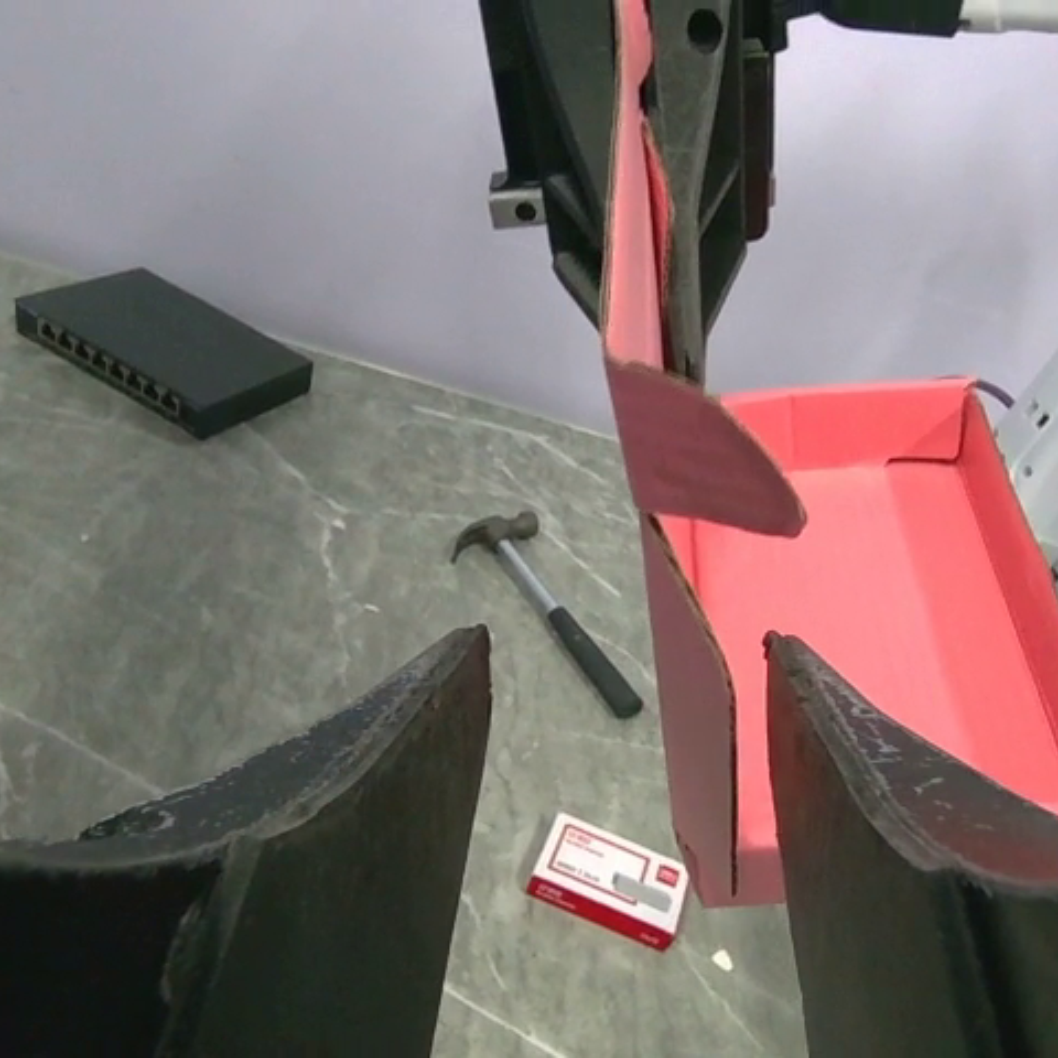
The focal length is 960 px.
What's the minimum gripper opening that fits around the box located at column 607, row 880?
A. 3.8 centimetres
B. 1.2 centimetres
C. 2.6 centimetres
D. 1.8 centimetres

A.

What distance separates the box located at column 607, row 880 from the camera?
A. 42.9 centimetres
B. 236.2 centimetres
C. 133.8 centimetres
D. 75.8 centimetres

A.

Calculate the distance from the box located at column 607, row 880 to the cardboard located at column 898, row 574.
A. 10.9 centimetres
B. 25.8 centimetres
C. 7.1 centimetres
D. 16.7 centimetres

B.

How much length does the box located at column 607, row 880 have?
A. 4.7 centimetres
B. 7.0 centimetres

B.

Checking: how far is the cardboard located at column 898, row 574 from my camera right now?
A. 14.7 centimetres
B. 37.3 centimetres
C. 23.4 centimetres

C.

